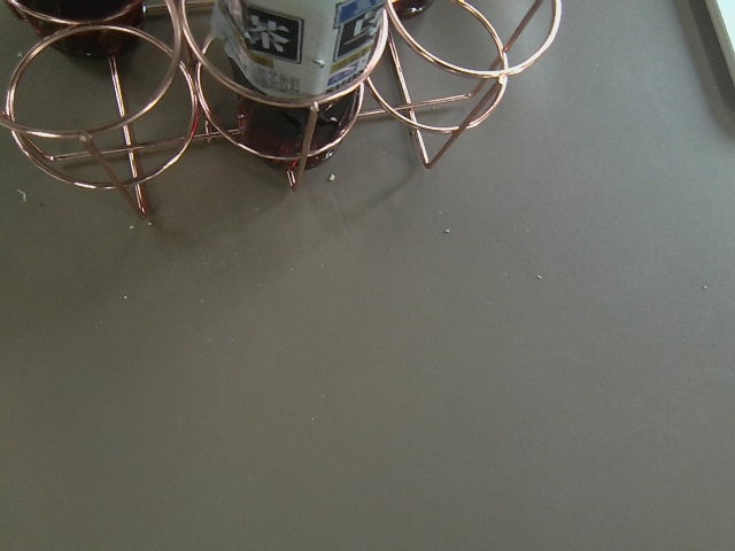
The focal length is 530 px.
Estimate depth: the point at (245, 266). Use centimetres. ~32.0 centimetres
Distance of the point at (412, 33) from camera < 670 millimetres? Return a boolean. true
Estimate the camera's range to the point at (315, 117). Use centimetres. ~22.6 centimetres
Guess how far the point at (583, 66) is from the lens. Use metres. ~0.395 metres
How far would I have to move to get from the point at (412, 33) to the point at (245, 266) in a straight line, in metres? ~0.199 metres
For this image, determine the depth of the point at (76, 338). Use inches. ~11.6 inches
